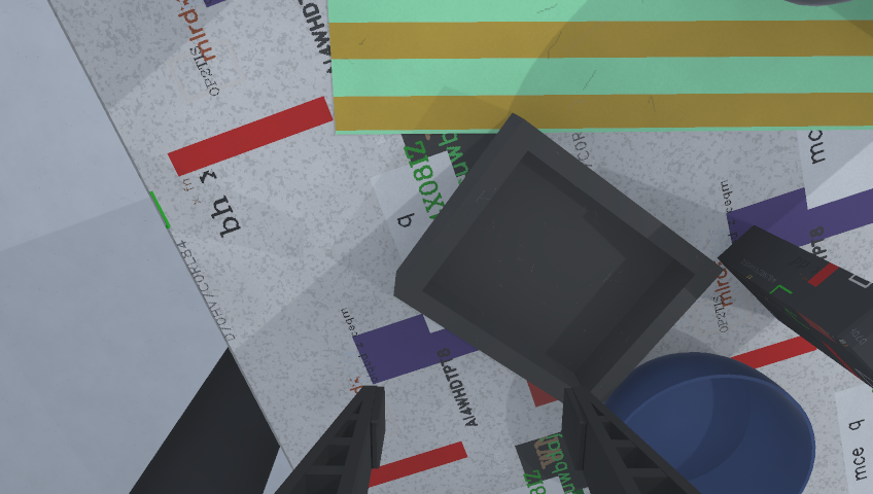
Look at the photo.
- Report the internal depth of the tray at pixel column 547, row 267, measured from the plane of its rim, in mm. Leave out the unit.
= 17
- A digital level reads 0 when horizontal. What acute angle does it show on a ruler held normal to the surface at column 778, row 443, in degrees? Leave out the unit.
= 14
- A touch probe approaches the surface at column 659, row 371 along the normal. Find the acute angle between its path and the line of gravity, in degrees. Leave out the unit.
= 82
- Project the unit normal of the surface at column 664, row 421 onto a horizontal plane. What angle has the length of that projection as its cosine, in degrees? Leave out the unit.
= 90
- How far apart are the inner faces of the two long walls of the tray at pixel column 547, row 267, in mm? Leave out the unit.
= 60
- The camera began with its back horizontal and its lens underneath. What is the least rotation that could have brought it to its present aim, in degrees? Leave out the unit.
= 18
